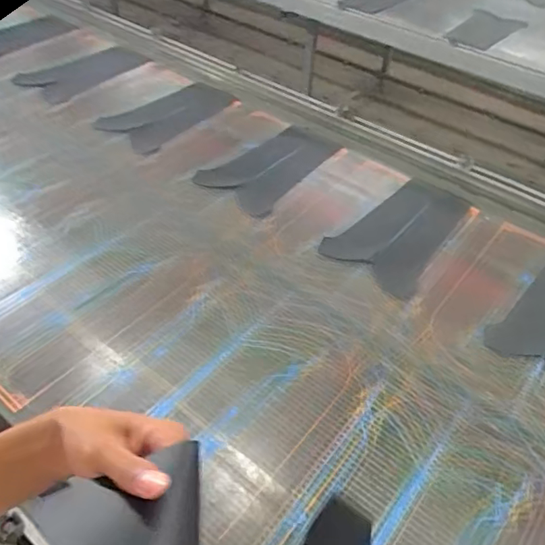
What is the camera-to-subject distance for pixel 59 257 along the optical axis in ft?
3.696

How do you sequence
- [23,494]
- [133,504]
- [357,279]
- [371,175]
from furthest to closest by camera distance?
1. [371,175]
2. [357,279]
3. [23,494]
4. [133,504]

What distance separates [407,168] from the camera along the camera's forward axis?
1.382 metres

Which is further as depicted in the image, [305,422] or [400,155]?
[400,155]

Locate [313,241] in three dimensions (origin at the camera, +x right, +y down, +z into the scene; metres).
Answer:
(0.091, -0.067, 1.178)

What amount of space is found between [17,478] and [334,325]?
687mm

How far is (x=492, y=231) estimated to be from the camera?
126.1 centimetres

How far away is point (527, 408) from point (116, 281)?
31.27 inches

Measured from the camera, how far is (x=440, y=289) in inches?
43.41

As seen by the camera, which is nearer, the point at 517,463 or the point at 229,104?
the point at 517,463

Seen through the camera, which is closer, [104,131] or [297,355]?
[297,355]

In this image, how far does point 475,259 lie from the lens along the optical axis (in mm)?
1172

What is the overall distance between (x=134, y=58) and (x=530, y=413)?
1642 mm

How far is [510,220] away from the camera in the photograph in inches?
50.91

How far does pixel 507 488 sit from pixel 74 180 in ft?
3.578

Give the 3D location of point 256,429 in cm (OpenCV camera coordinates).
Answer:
(-2.6, 25.6, 87.7)

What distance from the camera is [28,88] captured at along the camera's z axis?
163.5cm

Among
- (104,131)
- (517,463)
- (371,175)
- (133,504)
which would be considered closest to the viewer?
(133,504)

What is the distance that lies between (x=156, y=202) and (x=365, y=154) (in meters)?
0.550

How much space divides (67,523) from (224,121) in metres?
1.298

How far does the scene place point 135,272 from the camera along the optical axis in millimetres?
1097

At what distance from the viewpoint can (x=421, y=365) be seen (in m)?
0.975

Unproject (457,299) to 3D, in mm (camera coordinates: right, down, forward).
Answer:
(373, 54, 1084)
